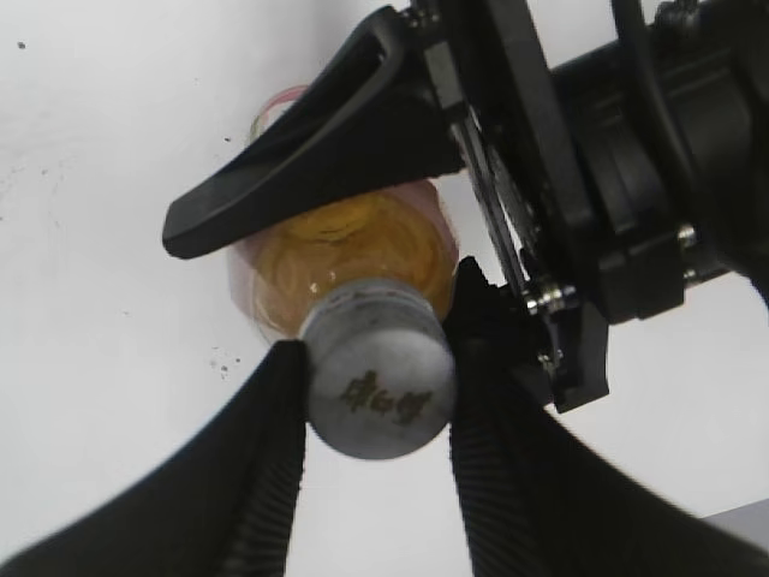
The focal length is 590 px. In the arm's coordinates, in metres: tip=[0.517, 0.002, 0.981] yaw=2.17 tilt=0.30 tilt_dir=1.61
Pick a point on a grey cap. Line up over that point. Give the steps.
Grey cap: pixel (379, 385)
Where the gripper would land: (381, 390)
Offset right in the image: about -0.003 m
Offset up in the image: about 0.009 m
Image right, in the arm's axes = (cos(yaw), sin(yaw)) = (cos(2.17), sin(2.17)) = (-0.564, 0.826)
Image up, in the arm's axes = (-sin(yaw), cos(yaw)) = (-0.826, -0.564)
Move = offset right * image right + offset up * image up = -0.003 * (-0.564, 0.826) + 0.009 * (-0.826, -0.564) = (-0.006, -0.008) m
New position = tip + move = (0.517, 0.002) + (-0.006, -0.008) = (0.511, -0.006) m
Distance to move = sqrt((-0.006)^2 + (-0.008)^2) = 0.010 m
Lined up before moving (within 0.02 m)? 0.010 < 0.02, so yes
